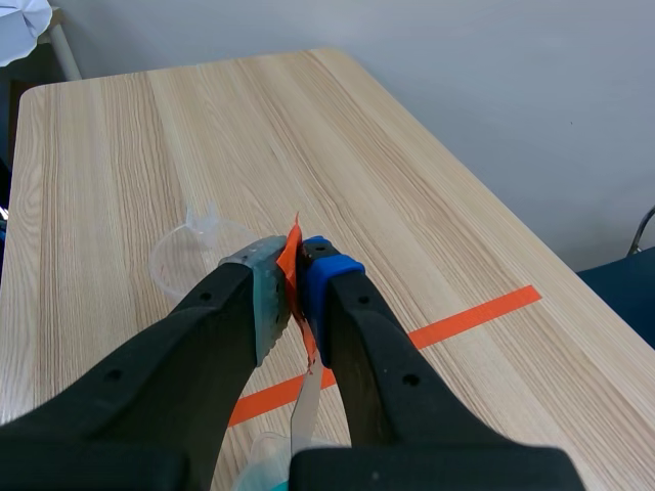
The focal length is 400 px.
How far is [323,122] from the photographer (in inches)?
25.72

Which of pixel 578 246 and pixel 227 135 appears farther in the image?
pixel 578 246

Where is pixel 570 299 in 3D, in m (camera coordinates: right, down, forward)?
(0.265, 0.063, 0.444)

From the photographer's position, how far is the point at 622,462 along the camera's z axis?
335 mm

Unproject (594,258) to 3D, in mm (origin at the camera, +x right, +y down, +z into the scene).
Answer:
(770, 45, 1173)

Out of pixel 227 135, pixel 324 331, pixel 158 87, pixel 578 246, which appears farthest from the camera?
pixel 578 246

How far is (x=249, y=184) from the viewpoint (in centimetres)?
54.2

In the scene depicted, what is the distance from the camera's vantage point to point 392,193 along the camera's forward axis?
21.47 inches

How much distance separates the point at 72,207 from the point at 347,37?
0.588 m

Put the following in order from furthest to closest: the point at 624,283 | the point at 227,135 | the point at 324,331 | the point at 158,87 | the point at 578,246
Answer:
the point at 578,246 → the point at 624,283 → the point at 158,87 → the point at 227,135 → the point at 324,331

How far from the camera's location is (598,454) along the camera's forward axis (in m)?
0.338

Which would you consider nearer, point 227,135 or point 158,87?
point 227,135

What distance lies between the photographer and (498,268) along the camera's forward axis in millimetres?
468

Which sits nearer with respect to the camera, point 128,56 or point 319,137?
point 319,137

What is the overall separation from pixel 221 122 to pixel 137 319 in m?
0.359

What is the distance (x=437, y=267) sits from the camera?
0.465 metres

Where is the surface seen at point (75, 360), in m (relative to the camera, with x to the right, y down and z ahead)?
(-0.241, 0.109, 0.367)

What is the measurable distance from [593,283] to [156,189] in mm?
846

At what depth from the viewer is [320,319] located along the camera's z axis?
0.348ft

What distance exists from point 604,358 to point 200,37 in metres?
0.882

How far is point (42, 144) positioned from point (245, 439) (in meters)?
0.522

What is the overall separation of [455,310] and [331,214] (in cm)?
19.3

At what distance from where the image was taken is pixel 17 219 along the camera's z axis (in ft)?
1.562
